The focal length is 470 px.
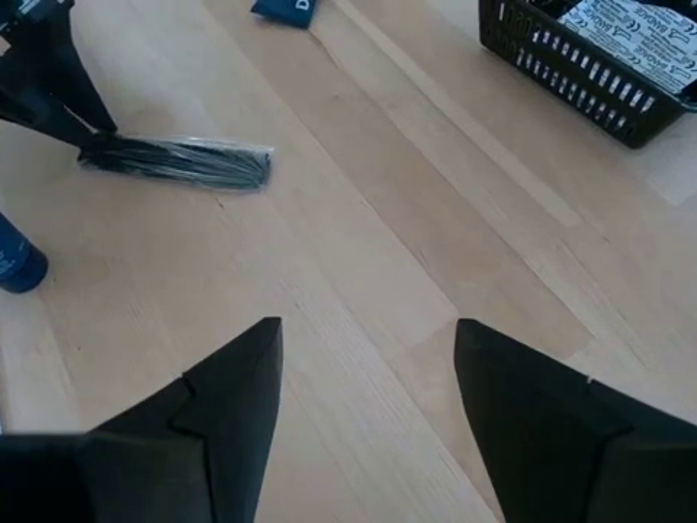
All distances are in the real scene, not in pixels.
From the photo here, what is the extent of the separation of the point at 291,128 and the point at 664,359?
245 millimetres

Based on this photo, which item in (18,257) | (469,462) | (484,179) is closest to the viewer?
(469,462)

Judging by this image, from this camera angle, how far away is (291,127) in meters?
0.308

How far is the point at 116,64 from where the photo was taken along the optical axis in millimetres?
340

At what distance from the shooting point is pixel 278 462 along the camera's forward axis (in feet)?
0.710

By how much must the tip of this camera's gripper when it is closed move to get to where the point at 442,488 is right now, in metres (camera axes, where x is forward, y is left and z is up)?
(0.101, -0.035, -0.083)

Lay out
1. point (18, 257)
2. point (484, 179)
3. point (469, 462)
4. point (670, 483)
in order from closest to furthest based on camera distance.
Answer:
1. point (670, 483)
2. point (469, 462)
3. point (18, 257)
4. point (484, 179)

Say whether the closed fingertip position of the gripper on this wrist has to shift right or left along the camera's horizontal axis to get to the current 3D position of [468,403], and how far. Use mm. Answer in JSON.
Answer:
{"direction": "right", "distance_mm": 19}

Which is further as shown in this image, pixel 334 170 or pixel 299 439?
pixel 334 170

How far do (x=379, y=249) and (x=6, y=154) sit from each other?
0.257m

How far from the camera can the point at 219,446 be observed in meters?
0.062

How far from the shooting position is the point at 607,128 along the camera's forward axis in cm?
29.1

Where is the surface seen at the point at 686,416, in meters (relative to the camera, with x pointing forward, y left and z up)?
(0.223, -0.155, -0.071)

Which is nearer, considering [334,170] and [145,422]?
[145,422]

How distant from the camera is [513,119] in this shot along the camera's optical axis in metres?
0.306

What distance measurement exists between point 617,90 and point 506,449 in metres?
0.253

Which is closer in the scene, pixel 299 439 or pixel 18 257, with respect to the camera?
pixel 299 439

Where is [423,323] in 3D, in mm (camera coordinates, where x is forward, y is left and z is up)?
(245, -38, -32)

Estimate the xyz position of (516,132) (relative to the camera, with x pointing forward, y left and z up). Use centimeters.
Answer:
(30.1, -10.5, 8.1)

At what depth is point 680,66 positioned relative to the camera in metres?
0.291

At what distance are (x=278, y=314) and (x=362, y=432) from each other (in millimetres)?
73

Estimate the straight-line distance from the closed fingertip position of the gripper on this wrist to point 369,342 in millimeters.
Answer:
134

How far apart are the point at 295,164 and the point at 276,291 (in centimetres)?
8.6

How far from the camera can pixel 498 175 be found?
0.286 m

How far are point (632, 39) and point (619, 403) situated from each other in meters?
0.318

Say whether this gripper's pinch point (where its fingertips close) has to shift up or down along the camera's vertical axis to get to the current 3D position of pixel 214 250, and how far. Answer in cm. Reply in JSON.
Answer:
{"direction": "up", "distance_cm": 2.4}

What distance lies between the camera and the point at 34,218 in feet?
0.920
